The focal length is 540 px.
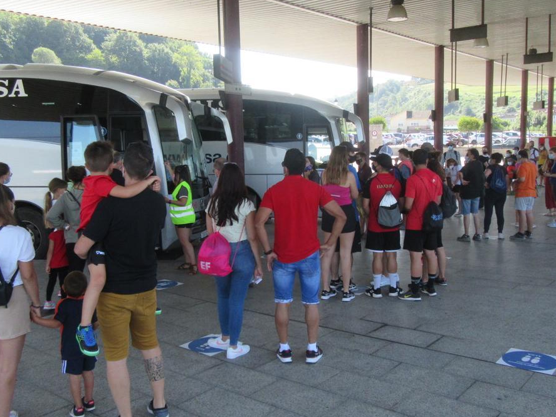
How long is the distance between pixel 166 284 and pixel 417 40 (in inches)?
593

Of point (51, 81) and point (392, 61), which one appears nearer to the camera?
point (51, 81)

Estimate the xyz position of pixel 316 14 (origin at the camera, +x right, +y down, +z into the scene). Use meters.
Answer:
(1.04, -5.19, 14.35)

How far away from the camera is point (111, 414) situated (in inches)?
142

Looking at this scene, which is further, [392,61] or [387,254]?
[392,61]

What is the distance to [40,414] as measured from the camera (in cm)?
361

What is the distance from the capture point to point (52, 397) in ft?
12.7

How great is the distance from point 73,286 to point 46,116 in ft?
20.9

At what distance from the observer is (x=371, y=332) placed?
16.6 feet

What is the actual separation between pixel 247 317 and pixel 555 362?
2857mm

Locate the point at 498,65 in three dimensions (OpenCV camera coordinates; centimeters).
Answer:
(1126, -732, 2747)

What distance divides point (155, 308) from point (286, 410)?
1111 millimetres

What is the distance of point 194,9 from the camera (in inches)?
540

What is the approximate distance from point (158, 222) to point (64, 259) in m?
2.99

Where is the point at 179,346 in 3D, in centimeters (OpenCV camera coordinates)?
(-88, 124, 482)

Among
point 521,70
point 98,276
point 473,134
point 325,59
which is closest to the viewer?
point 98,276

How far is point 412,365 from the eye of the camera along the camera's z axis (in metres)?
4.27

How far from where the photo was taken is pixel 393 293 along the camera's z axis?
6.25 m

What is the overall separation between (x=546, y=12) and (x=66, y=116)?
13042 mm

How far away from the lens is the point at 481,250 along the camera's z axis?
8880mm

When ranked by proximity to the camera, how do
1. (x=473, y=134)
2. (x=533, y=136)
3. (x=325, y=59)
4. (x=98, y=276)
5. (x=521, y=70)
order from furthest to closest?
(x=473, y=134) → (x=533, y=136) → (x=521, y=70) → (x=325, y=59) → (x=98, y=276)

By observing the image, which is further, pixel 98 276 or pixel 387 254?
pixel 387 254

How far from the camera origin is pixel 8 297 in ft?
10.4
